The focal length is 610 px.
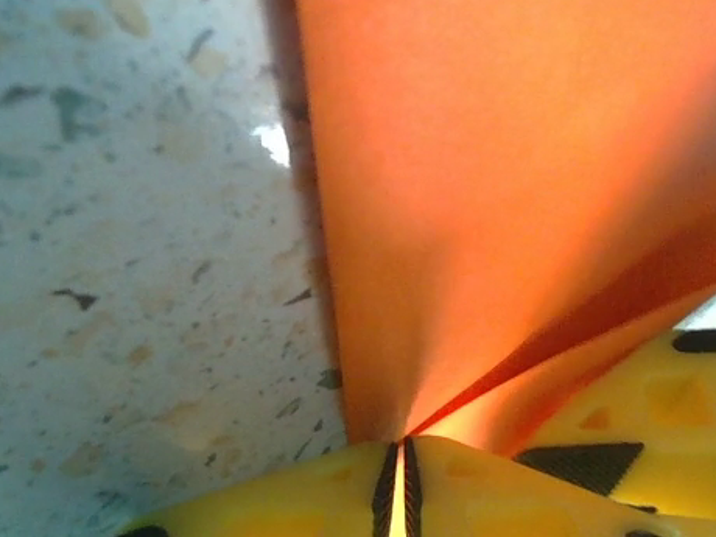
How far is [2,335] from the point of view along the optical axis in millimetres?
46

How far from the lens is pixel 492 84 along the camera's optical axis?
0.061 meters

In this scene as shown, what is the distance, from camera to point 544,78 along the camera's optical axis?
0.214 feet

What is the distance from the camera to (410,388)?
86 millimetres

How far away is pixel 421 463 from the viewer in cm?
7.8

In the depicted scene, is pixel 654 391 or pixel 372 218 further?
pixel 654 391

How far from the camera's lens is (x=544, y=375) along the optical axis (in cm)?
11.2

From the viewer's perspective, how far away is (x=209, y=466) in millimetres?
71

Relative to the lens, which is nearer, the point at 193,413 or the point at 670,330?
the point at 193,413

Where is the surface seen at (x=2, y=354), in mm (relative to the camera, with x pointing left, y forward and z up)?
(27, 47, -6)

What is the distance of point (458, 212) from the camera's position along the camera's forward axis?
70 mm

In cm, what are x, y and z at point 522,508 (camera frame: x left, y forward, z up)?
(-1.9, 6.9, -2.7)

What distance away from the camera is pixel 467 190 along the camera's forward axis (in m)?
0.068

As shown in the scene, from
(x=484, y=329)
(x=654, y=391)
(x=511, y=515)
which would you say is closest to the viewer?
(x=511, y=515)

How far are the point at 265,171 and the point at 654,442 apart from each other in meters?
0.088

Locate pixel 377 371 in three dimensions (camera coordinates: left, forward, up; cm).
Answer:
(-0.3, 7.8, -1.3)

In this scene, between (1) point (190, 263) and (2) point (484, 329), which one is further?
(2) point (484, 329)

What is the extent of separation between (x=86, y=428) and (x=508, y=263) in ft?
0.180

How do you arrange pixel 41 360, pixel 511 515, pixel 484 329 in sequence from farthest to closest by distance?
pixel 484 329 > pixel 511 515 > pixel 41 360

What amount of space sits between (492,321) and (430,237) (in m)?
0.027

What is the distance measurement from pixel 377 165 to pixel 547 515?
0.145 ft

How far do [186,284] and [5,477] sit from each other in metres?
0.023

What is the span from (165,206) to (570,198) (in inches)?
2.27
